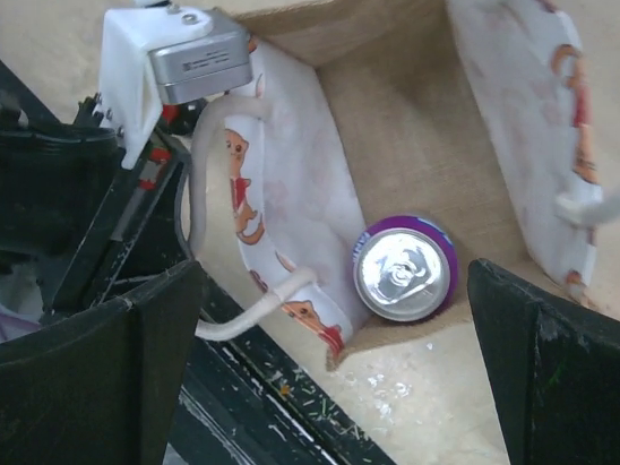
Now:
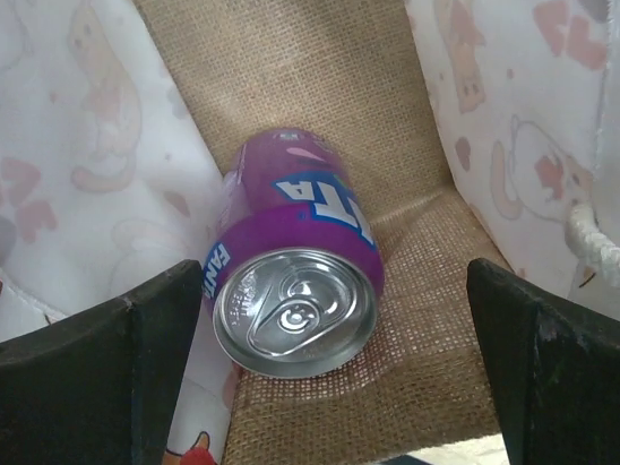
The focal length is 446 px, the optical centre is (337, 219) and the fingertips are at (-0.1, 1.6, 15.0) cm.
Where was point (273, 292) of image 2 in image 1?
[389, 258]
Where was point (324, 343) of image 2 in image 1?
[416, 301]
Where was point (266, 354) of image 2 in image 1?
[381, 300]
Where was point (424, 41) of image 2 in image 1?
[502, 155]
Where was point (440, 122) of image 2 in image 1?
[515, 206]
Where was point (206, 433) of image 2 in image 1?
[340, 326]
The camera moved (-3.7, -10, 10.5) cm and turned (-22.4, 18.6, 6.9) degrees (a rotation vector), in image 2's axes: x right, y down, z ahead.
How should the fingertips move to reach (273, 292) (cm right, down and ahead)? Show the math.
Same point in image 1: (389, 258)
Lens distortion: small
Without the rotation = (389, 258) rotated by (22.4, -18.6, -6.9) degrees = (233, 79)
Disparity in y = 79 - 292 = -213 px
Pixels from centre = 79 - 219 = -140 px
Depth = (focal length * move down - pixels from centre * move ahead) / disparity = (446 * (-10) - (-140) * 10.5) / (-213) = (-4460 - (-1470)) / (-213) = -2990 / (-213) = 14.0 cm
Right of the camera = (x - centre x) * depth / focal length = (273 - 337) * 14.0 / 446 = -2.0 cm
Down from the camera = (y - centre y) * depth / focal length = (292 - 219) * 14.0 / 446 = 2.3 cm
From the fingertips = (right, down, depth) - fingertips = (-2.0, 2.3, 14.0) - (-0.1, 1.6, 15.0) = (-1.9, 0.7, -1.0) cm
Is that point where the fingertips would close? yes
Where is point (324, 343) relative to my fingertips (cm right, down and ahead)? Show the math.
Same point in image 1: (416, 301)
Lens distortion: small
Without the rotation = (416, 301) rotated by (22.4, -18.6, -6.9) degrees = (267, 122)
Disparity in y = 122 - 343 = -221 px
Pixels from centre = 122 - 219 = -97 px
Depth = (focal length * move down - pixels from centre * move ahead) / disparity = (446 * (-10) - (-97) * 10.5) / (-221) = (-4460 - (-1018.5)) / (-221) = -3441.5 / (-221) = 15.6 cm
Right of the camera = (x - centre x) * depth / focal length = (324 - 337) * 15.6 / 446 = -0.5 cm
Down from the camera = (y - centre y) * depth / focal length = (343 - 219) * 15.6 / 446 = 4.3 cm
From the fingertips = (right, down, depth) - fingertips = (-0.5, 4.3, 15.6) - (-0.1, 1.6, 15.0) = (-0.4, 2.7, 0.6) cm
Is that point where the fingertips would close? no
